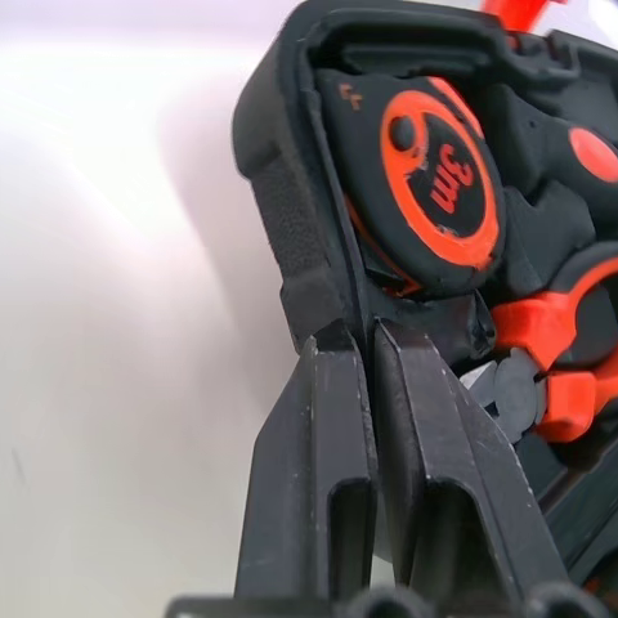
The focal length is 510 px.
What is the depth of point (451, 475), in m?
0.060
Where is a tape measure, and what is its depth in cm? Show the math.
Pixel: (413, 161)
Opposite edges: (388, 76), (454, 294)
Size in pixels = √((454 - 388)² + (294 - 76)²) = 228 px
Actual size ≈ 5.1 cm
Distance from the camera = focal length × actual size / size in pixels = 510 × 5.1 / 228 = 11.4 cm
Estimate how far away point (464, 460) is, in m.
0.062
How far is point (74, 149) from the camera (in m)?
0.156
